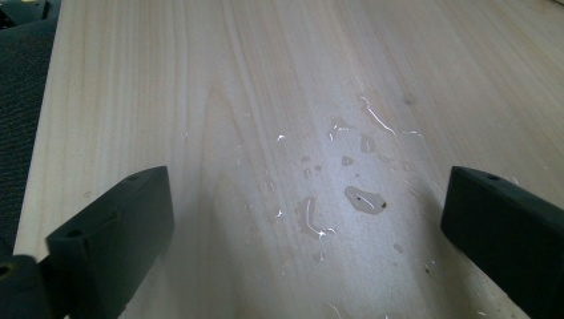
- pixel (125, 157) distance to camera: 4.3in.
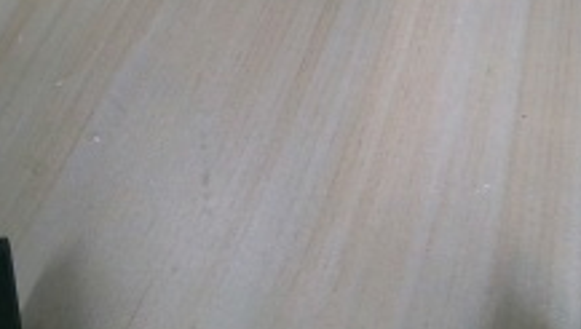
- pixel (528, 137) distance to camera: 4.8in.
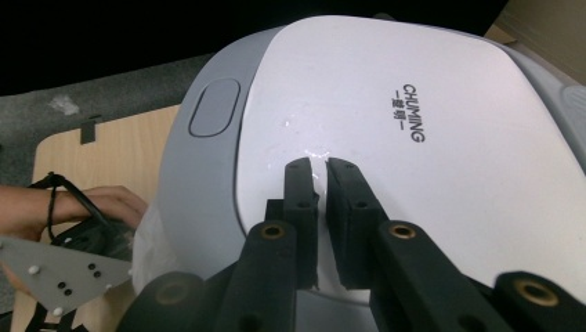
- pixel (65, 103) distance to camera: 54.6in.
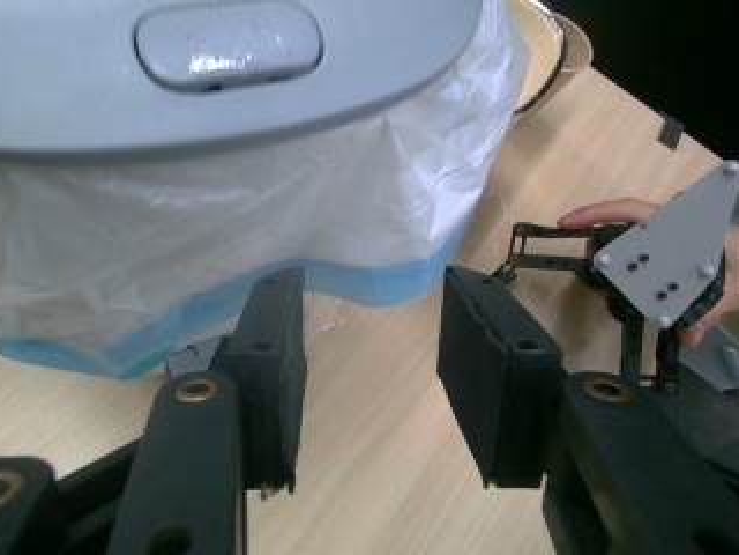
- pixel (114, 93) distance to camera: 3.9in.
